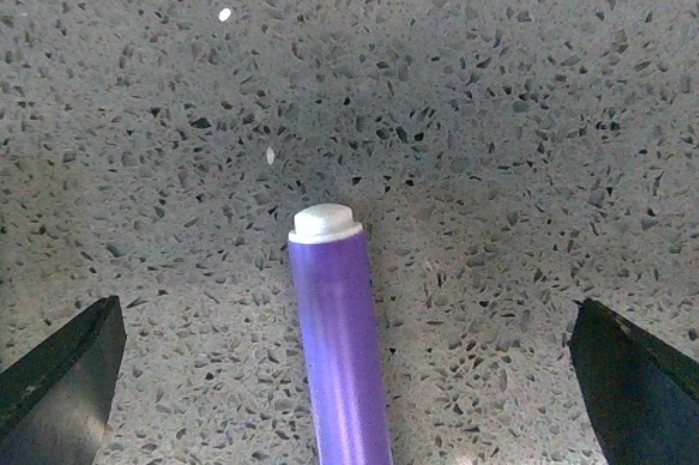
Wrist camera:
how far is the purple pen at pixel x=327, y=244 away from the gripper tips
1.5 centimetres

